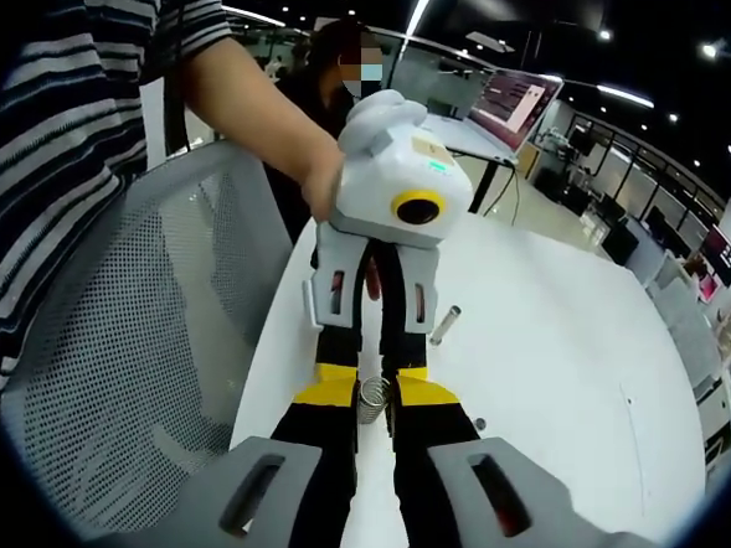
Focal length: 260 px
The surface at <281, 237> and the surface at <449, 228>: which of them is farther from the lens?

surface at <281, 237>

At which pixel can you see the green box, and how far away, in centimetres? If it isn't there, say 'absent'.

absent

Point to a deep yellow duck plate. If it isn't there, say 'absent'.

absent

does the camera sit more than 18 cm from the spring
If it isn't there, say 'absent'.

nope

